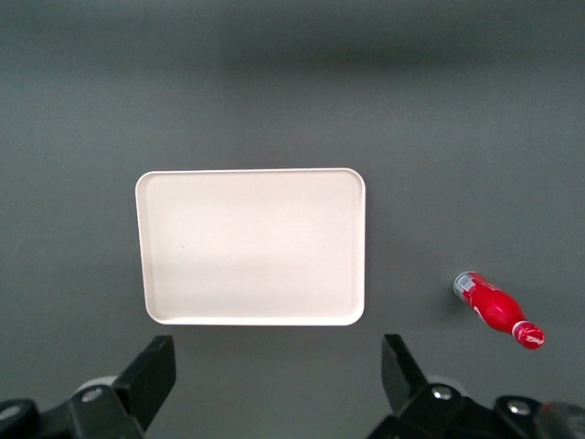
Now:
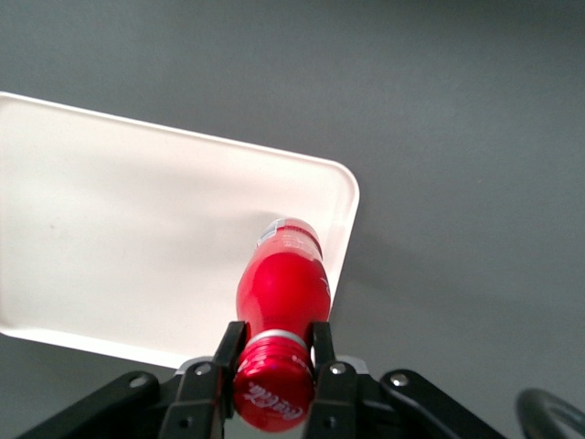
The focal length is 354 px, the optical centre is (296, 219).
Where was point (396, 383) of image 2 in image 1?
on the gripper
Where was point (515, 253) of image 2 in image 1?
[475, 200]
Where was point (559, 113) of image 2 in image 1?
[473, 109]
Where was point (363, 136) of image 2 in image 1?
[359, 150]
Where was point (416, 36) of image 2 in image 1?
[375, 87]
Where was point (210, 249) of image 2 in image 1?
[281, 239]
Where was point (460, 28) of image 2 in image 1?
[399, 77]
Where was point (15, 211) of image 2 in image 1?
[160, 241]
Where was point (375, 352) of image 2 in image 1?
[402, 288]
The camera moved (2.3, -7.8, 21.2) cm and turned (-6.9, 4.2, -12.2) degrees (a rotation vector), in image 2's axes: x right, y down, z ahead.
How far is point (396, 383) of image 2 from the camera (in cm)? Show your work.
Match in image 1: it moves with the camera, so can't triangulate
Depth by eye ≈ 9.9 cm
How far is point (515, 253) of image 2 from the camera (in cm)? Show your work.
Match in image 1: (475, 200)
Lens distortion: small
Without the rotation = (475, 200) rotated by (6.9, -4.2, 12.2) degrees = (449, 193)
Parallax in x = 449 - 515 = -66 px
Pixels from centre = 449 - 296 = 153 px
Depth = (focal length · move right - pixels from centre · move ahead) / parallax = (354 · 2.3 - 153 · 21.2) / (-66) = (814.2 - 3243.6) / (-66) = -2429.4 / (-66) = 36.8 cm
